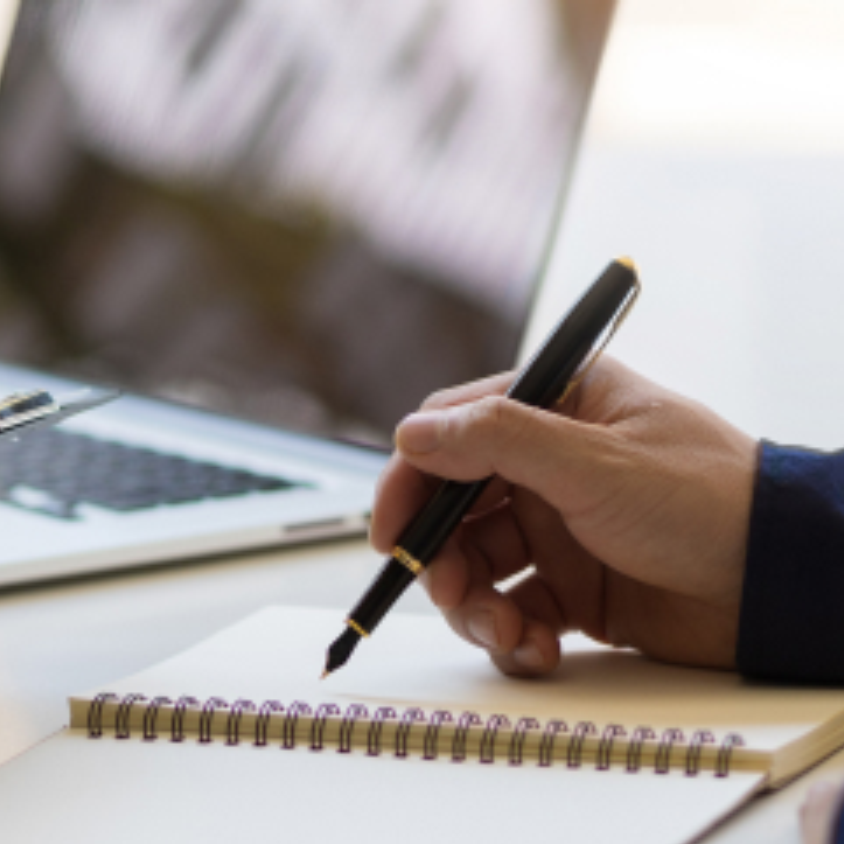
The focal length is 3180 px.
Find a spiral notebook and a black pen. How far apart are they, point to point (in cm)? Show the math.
Spiral notebook: pixel (383, 775), depth ≈ 81.7 cm
Black pen: pixel (464, 495), depth ≈ 89.0 cm
Gap in the image plane ≈ 8.1 cm
Depth gap = 89.0 − 81.7 = 7.3 cm
Distance = √(gap in the image plane² + depth gap²) = √(8.1² + 7.3²) = 10.9 cm
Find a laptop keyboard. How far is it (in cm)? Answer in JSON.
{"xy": [8, 464], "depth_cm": 115.2}
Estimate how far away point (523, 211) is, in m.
1.088
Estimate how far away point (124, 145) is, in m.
1.253
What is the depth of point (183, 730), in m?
0.852
